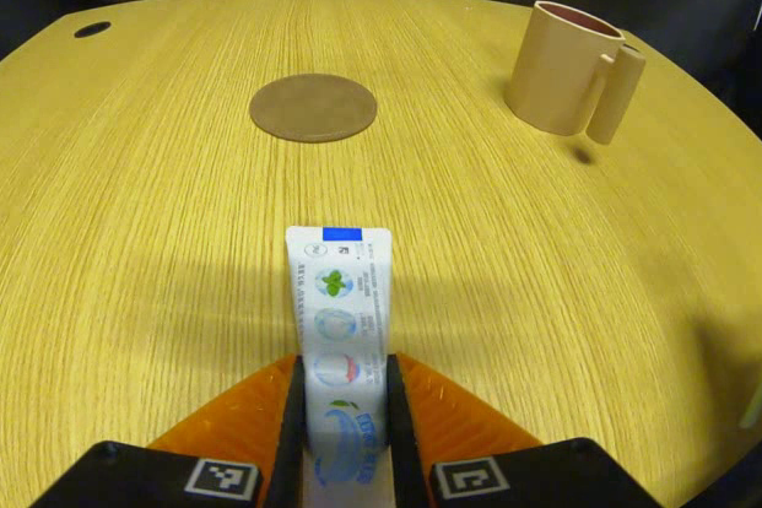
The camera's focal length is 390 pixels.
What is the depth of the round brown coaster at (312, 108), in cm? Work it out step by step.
Actual size ≈ 9.0 cm
Edge pixels: (249, 107), (376, 107)
Size in the image = 376 − 249 = 127 px
Depth = focal length × actual size ÷ size in the image = 390 × 9.0 ÷ 127 = 27.6 cm
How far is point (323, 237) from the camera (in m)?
0.126
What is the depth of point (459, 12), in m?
0.458
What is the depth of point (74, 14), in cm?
44.9
